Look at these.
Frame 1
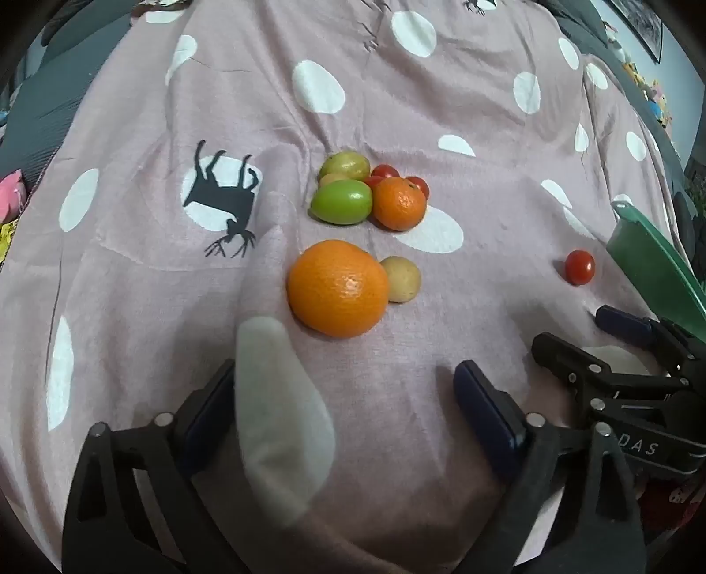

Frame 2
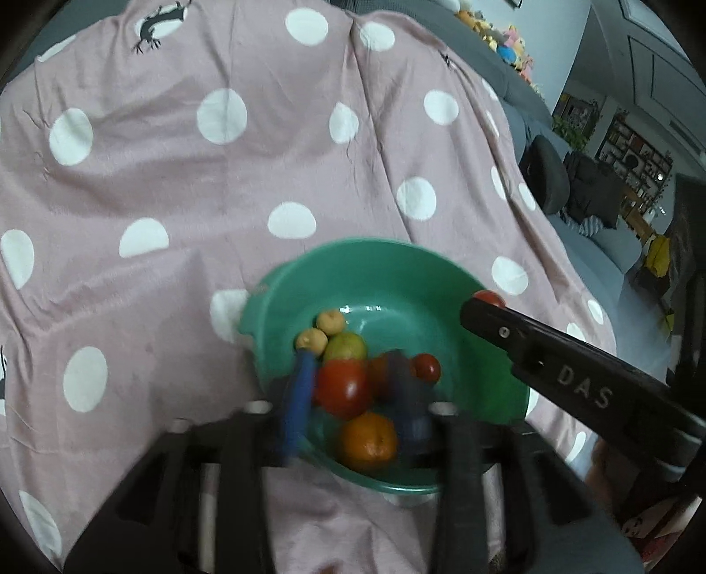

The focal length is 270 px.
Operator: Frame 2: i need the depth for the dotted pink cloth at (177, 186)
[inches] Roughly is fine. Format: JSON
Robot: {"result_in": 10}
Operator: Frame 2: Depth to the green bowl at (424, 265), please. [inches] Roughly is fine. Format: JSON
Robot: {"result_in": 10}
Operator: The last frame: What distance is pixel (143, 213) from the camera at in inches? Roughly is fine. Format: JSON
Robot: {"result_in": 10}
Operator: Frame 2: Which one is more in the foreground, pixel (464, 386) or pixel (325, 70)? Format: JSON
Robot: {"result": "pixel (464, 386)"}
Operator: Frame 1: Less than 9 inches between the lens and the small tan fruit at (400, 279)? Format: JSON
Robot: {"result": true}
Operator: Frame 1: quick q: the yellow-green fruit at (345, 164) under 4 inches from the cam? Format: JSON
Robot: {"result": false}
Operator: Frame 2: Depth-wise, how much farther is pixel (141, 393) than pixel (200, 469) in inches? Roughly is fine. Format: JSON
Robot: {"result_in": 4}
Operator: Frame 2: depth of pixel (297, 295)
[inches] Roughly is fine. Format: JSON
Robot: {"result_in": 8}
